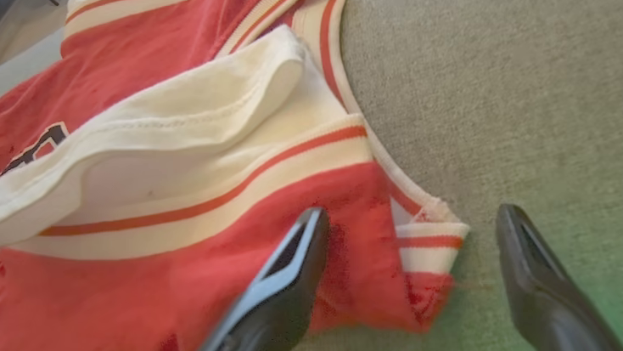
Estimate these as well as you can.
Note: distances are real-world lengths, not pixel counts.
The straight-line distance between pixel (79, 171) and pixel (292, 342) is 9.1 cm.
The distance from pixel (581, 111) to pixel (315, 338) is 10.1 cm.
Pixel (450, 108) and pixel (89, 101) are 18.2 cm apart.
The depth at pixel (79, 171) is 14.1 cm.
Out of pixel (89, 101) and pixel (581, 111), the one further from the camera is pixel (89, 101).
